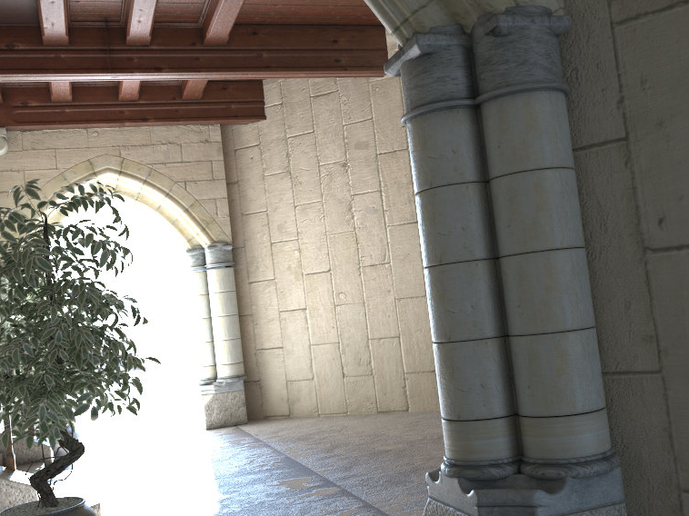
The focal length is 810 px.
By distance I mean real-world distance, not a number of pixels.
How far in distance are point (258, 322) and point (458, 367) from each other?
5.76 m

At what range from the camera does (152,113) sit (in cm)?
765

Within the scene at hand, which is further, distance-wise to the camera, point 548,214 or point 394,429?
point 394,429

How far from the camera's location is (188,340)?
31.2ft

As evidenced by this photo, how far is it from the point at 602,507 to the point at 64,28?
16.3 feet

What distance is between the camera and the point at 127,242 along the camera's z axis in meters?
9.42

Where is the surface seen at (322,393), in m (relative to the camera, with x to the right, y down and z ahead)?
(-0.21, 1.29, 7.66)

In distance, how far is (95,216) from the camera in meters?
9.33

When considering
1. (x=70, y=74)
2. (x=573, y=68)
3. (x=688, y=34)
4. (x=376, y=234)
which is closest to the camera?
(x=688, y=34)

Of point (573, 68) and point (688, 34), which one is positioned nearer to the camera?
point (688, 34)

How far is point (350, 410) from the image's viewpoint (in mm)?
7526

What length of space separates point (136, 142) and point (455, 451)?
605 centimetres

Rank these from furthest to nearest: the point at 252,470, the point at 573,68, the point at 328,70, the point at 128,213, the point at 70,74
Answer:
1. the point at 128,213
2. the point at 328,70
3. the point at 70,74
4. the point at 252,470
5. the point at 573,68

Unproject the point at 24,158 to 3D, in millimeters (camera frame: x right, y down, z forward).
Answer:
(-2918, -906, 7389)

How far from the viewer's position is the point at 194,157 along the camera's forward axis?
25.8 feet

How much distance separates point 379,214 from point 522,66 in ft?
16.8

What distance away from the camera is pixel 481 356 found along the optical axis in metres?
2.34

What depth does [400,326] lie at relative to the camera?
731cm

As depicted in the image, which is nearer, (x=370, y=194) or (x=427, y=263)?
(x=427, y=263)

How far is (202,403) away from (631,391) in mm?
5879

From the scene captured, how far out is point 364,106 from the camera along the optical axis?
24.6ft

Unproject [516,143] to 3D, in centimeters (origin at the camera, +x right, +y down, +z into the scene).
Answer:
(49, -33, 229)

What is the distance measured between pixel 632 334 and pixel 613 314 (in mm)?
80
